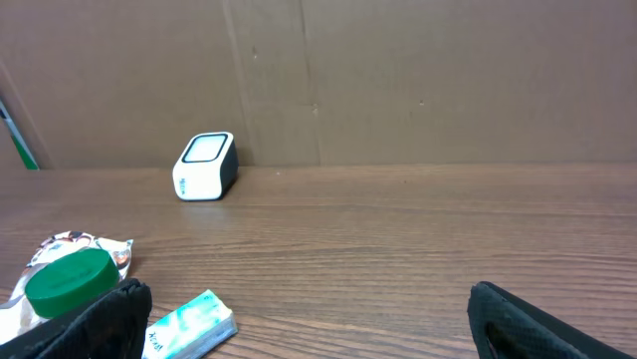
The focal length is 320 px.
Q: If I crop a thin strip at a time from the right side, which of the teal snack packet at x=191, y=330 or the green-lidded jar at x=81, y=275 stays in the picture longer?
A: the green-lidded jar
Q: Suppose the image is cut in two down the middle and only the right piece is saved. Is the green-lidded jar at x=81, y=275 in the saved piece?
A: no
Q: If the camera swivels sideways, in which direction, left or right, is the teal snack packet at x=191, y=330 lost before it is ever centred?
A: right
